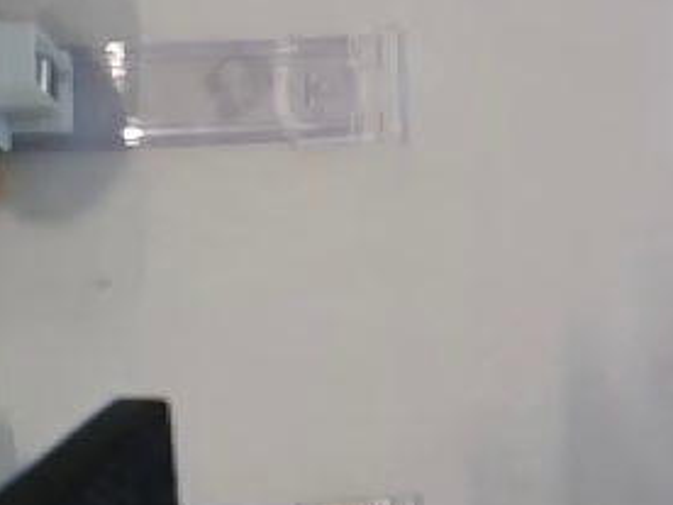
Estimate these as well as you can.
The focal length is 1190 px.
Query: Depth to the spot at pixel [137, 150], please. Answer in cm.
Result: 38.7 centimetres
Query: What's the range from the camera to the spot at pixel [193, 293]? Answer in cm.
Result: 37.7 centimetres
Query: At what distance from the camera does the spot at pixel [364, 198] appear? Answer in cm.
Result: 37.6 centimetres
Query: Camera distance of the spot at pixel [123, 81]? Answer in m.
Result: 0.391 metres
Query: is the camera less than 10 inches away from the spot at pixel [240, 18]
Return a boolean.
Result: false
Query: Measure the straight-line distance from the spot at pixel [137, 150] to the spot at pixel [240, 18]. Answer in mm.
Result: 54 millimetres
